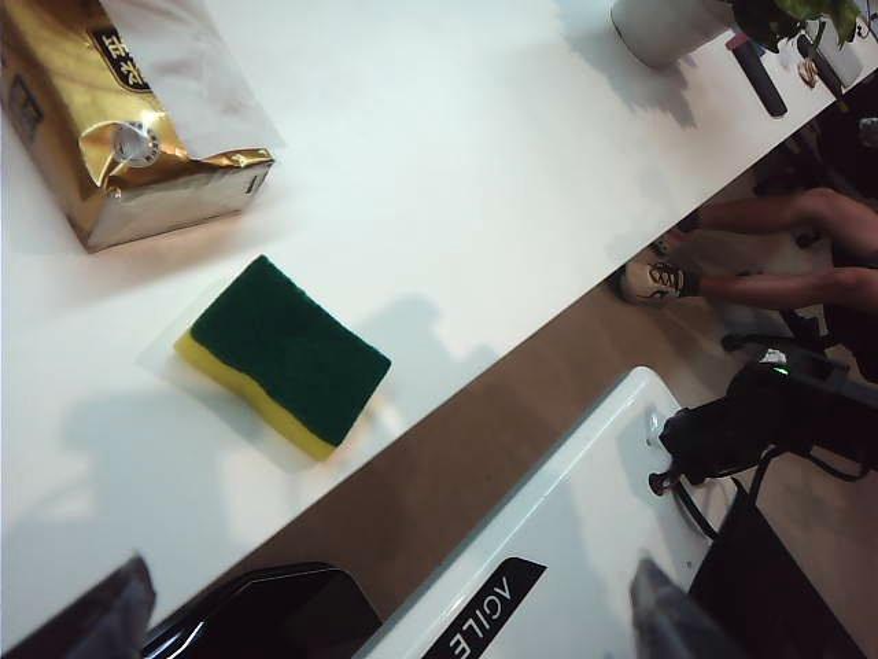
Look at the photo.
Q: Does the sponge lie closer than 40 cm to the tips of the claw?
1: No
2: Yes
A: 2
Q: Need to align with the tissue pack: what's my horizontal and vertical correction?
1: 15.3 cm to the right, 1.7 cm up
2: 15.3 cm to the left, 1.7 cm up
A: 2
